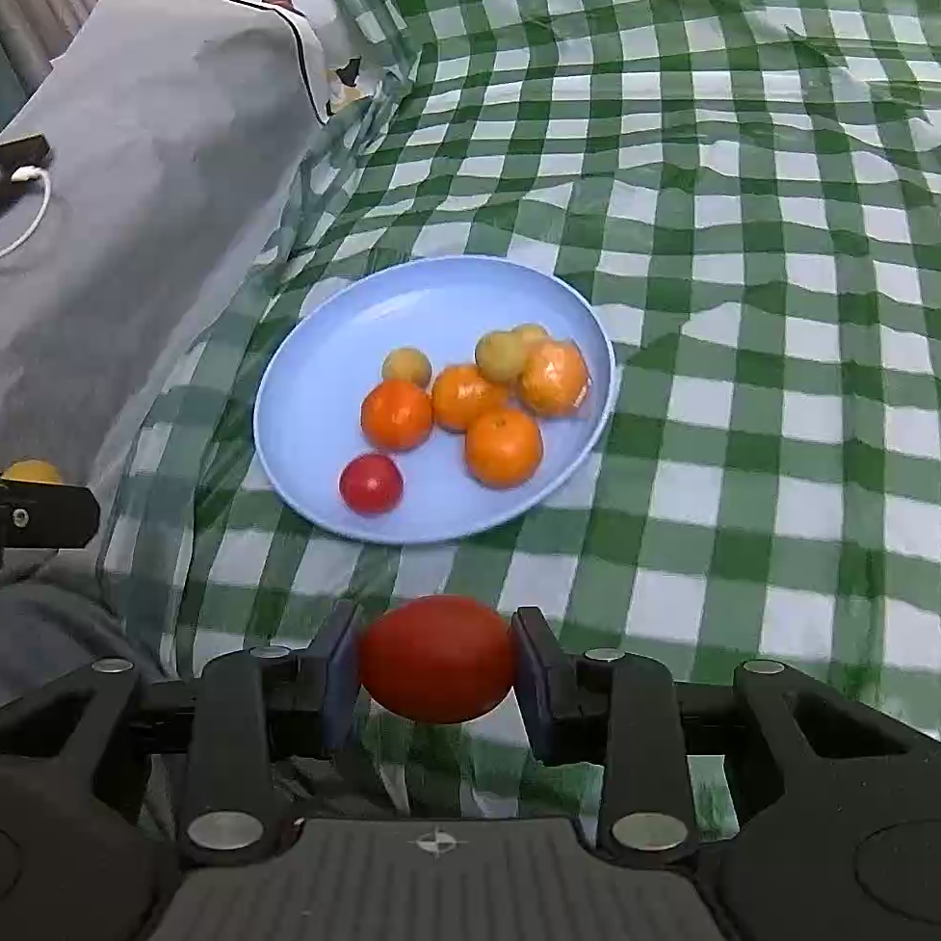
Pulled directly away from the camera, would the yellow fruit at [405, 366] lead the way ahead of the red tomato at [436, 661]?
Yes.
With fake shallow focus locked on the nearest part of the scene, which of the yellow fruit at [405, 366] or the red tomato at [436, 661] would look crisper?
The red tomato.
